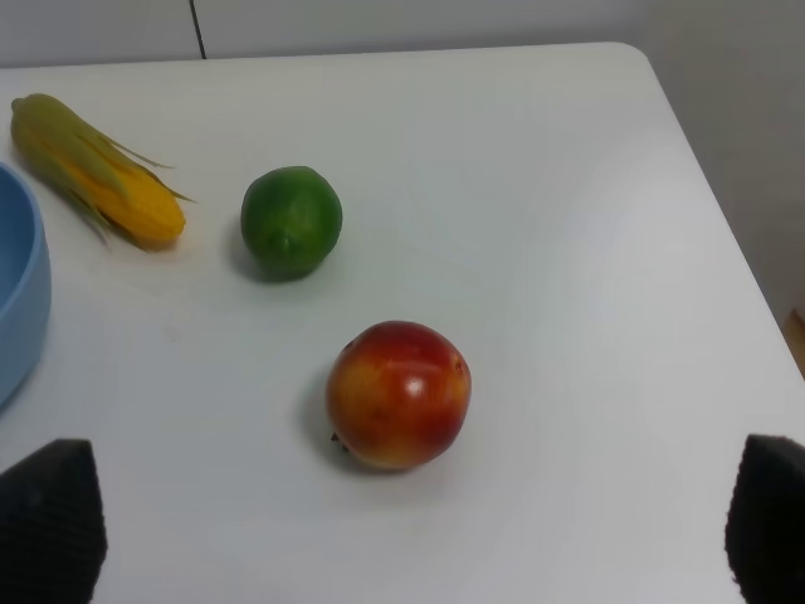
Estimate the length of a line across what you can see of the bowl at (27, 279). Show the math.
True span ≈ 10.8 cm
Edge pixels: (25, 184), (25, 376)
Span in the image = 376 - 184 = 192 px
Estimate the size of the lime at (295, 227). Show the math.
True span ≈ 6.8 cm
Edge pixels: (268, 173), (315, 267)
Span in the image = √((315 - 268)² + (267 - 173)²) = 105 px
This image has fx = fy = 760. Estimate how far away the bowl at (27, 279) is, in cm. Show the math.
Distance from the camera = focal length · true span / span in the image = 760 · 10.8 / 192 = 42.8 cm
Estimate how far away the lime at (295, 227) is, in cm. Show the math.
Distance from the camera = focal length · true span / span in the image = 760 · 6.8 / 105 = 49.2 cm
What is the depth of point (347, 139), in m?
0.622
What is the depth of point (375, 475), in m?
0.429
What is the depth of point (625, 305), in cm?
51.1
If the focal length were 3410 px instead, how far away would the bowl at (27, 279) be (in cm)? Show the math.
Distance from the camera = focal length · true span / span in the image = 3410 · 10.8 / 192 = 191.8 cm
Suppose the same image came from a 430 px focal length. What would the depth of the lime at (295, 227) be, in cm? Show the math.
Distance from the camera = focal length · true span / span in the image = 430 · 6.8 / 105 = 27.8 cm
